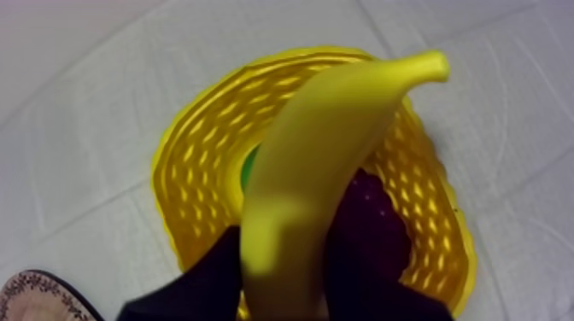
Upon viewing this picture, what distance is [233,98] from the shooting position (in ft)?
0.783

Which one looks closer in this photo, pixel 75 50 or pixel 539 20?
pixel 539 20

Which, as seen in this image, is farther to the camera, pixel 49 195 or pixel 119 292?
pixel 49 195

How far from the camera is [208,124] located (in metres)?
0.242

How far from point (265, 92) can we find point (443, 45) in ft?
0.664

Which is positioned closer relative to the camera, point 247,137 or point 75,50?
point 247,137

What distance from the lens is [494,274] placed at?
27.0 cm

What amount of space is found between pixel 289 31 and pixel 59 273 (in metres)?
0.402

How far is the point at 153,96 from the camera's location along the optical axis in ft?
1.114

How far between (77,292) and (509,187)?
0.494 meters

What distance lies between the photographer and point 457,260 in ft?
0.647

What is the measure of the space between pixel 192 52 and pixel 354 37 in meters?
0.176

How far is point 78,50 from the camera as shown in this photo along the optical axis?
0.354m

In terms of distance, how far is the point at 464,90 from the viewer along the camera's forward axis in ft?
0.994

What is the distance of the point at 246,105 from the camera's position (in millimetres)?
256

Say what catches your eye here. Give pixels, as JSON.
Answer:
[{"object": "banana", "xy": [325, 162]}]

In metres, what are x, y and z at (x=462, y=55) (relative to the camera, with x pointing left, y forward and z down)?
(-0.176, 0.309, -0.114)

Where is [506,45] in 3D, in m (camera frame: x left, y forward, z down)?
(-0.238, 0.305, -0.132)
